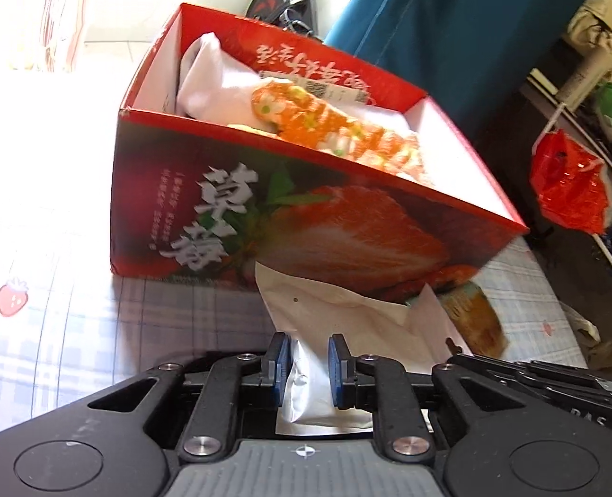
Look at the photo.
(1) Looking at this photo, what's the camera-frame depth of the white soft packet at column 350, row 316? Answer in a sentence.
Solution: From where the picture was taken, the white soft packet at column 350, row 316 is about 0.249 m away.
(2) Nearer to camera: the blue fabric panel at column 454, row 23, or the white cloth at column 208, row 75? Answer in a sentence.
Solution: Measured from the camera, the closer of the blue fabric panel at column 454, row 23 and the white cloth at column 208, row 75 is the white cloth.
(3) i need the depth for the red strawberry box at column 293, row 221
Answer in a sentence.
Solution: The range from the camera to the red strawberry box at column 293, row 221 is 0.204 m.
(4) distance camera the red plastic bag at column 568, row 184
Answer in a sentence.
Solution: The red plastic bag at column 568, row 184 lies at roughly 0.408 m from the camera.
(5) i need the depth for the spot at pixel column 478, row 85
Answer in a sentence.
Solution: The camera sees the spot at pixel column 478, row 85 at a depth of 0.452 m.
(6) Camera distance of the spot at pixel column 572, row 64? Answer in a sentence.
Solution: In this image, the depth of the spot at pixel column 572, row 64 is roughly 0.453 m.
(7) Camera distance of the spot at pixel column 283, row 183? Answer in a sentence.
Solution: Along the camera's viewing axis, the spot at pixel column 283, row 183 is 0.179 m out.
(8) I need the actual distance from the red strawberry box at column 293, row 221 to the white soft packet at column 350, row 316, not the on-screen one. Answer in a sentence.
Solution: Measured in 3D, the distance from the red strawberry box at column 293, row 221 to the white soft packet at column 350, row 316 is 0.088 m.
